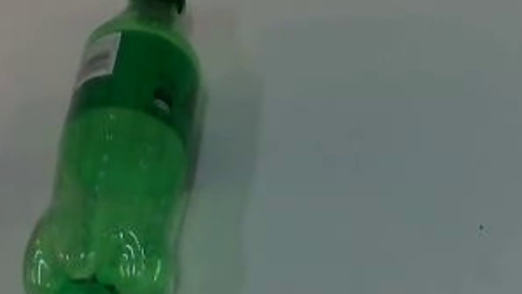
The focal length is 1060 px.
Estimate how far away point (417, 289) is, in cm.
50.4
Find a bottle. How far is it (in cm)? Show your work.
Pixel: (100, 252)
Edges: (62, 140), (192, 160)
Size in pixels = sqrt((192 - 62)**2 + (160 - 140)**2) = 132 px
Real size ~ 6.1 cm
Distance from the camera = focal length * real size / size in pixels = 1060 * 6.1 / 132 = 49.0 cm
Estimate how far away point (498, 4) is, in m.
0.65
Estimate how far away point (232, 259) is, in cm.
52.1
